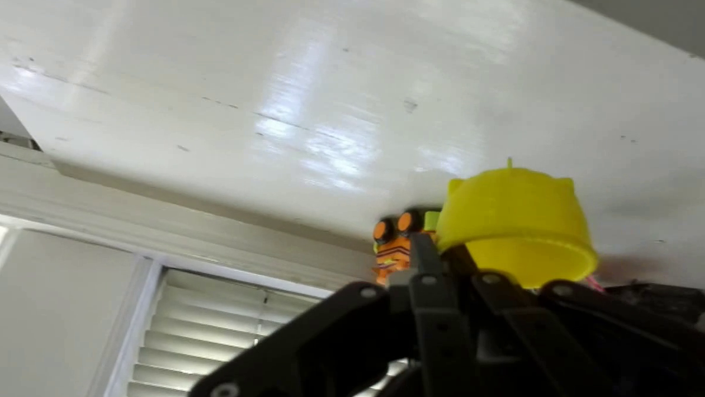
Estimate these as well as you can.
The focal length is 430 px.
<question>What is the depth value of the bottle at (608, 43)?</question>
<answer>I can't spot any bottle.</answer>
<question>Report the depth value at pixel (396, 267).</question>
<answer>473 mm</answer>
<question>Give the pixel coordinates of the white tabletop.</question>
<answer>(345, 94)</answer>
